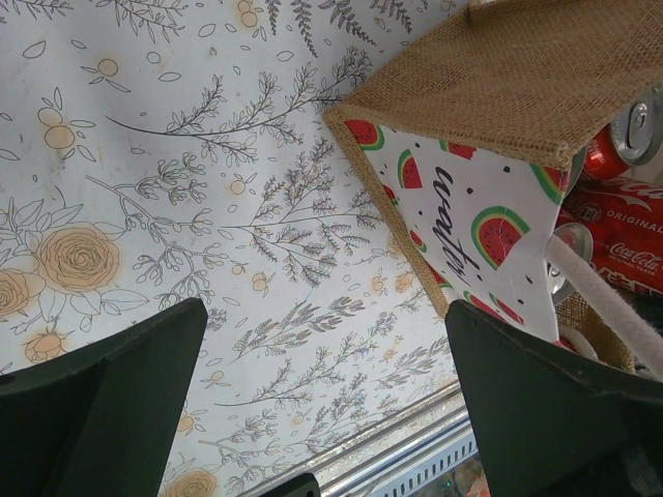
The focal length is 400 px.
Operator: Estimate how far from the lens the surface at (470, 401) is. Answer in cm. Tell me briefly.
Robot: The depth of the surface at (470, 401) is 12.7 cm.
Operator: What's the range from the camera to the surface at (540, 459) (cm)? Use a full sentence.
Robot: The estimated depth of the surface at (540, 459) from the camera is 8.5 cm.
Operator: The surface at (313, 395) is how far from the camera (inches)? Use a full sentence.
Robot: Along the camera's viewing axis, the surface at (313, 395) is 13.2 in out.
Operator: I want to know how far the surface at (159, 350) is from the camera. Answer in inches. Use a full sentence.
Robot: The distance between the lens and the surface at (159, 350) is 4.4 in.
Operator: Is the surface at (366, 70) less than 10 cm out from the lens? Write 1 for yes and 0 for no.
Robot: 0
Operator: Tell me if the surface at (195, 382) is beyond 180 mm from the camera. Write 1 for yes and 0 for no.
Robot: 1
